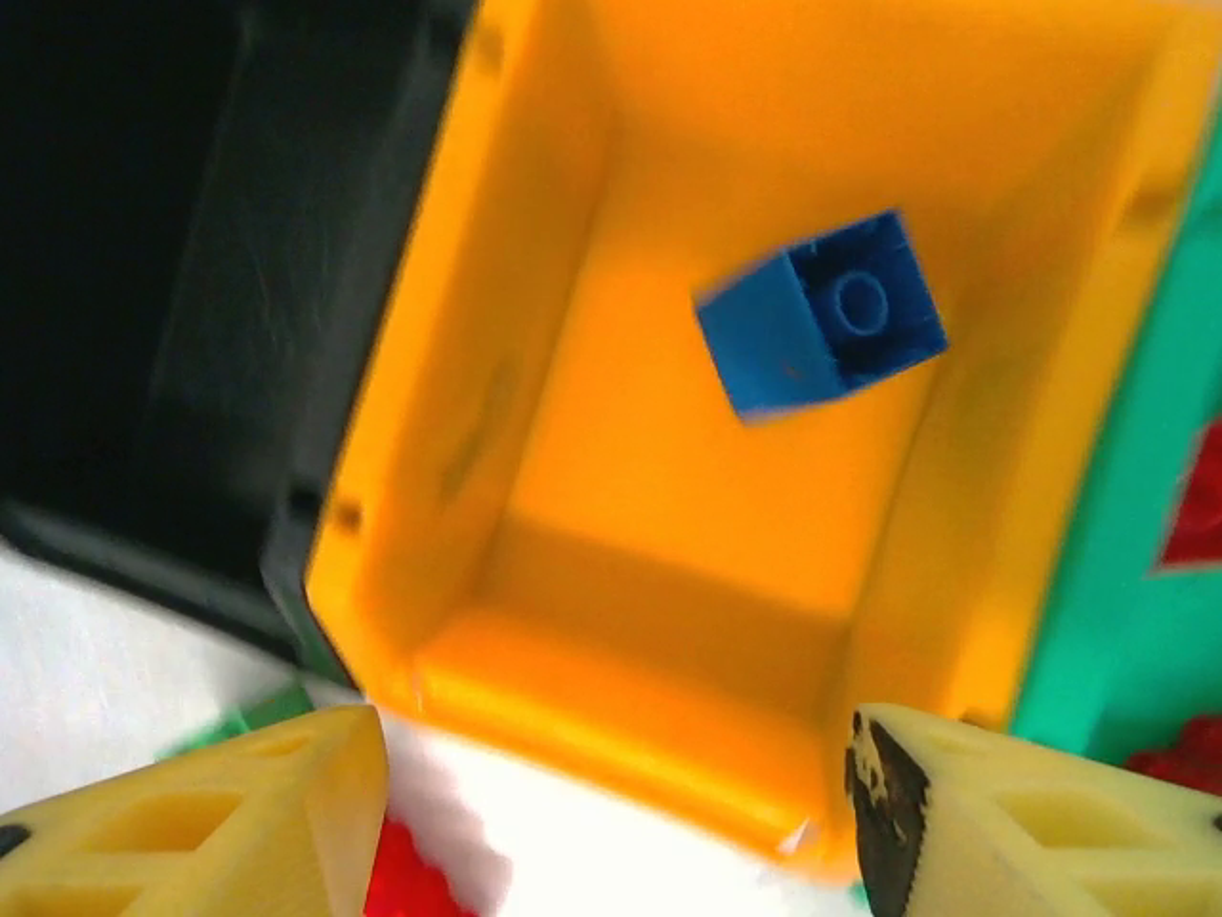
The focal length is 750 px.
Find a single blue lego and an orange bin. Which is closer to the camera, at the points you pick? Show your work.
Single blue lego: at (820, 314), depth ≈ 14.9 cm
Orange bin: at (573, 572), depth ≈ 20.7 cm
Compare the depths: 14.9 < 20.7
Answer: single blue lego
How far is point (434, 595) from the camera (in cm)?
17.5
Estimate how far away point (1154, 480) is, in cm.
11.4
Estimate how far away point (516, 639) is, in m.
0.20
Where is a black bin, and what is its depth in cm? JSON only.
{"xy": [155, 289], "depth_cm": 22.4}
